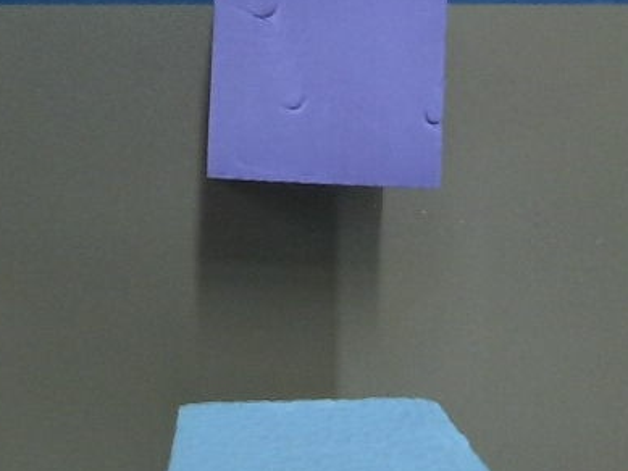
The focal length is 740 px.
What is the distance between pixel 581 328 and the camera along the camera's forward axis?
27.1cm

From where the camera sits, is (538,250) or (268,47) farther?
(538,250)

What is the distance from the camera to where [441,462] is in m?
0.144

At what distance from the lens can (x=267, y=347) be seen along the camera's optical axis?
253 millimetres

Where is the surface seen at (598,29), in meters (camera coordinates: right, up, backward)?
(0.099, 0.072, -0.264)

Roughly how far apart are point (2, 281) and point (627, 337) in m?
0.216

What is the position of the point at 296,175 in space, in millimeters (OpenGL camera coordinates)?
(-5, 16, -190)

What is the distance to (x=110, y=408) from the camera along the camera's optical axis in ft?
0.807

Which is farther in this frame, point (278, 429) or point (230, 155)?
point (230, 155)

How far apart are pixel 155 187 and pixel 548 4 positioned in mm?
149

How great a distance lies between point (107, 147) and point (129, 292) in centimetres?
4.9

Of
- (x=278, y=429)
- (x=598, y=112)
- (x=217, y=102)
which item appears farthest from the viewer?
(x=598, y=112)

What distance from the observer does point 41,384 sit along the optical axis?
0.793ft

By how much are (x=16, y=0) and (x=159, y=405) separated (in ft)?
0.463

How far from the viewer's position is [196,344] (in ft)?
0.817

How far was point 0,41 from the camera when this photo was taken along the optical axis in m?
0.231

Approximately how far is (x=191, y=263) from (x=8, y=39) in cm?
9.4

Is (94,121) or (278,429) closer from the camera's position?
(278,429)

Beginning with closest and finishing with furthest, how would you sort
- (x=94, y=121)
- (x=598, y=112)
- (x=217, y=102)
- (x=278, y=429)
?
(x=278, y=429)
(x=217, y=102)
(x=94, y=121)
(x=598, y=112)

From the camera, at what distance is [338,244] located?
0.835ft

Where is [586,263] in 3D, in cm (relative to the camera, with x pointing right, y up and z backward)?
(9.5, -1.0, -27.0)

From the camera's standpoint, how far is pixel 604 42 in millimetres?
265

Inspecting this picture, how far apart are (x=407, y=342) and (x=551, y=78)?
0.104m
